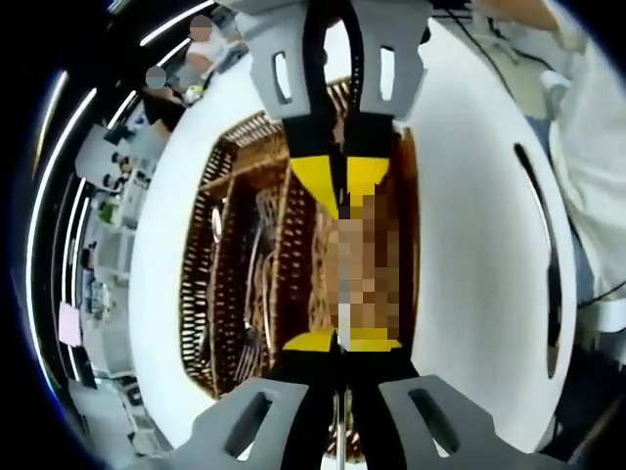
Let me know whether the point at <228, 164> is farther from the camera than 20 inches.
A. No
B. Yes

A.

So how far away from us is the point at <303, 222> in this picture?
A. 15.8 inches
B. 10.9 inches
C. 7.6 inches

C.

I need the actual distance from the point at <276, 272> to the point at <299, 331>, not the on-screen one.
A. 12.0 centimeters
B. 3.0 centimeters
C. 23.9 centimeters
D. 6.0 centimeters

D.

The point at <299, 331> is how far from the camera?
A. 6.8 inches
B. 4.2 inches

A.

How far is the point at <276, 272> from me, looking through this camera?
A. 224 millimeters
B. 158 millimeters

B.

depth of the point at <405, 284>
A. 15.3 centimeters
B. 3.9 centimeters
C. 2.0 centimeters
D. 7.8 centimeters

A.

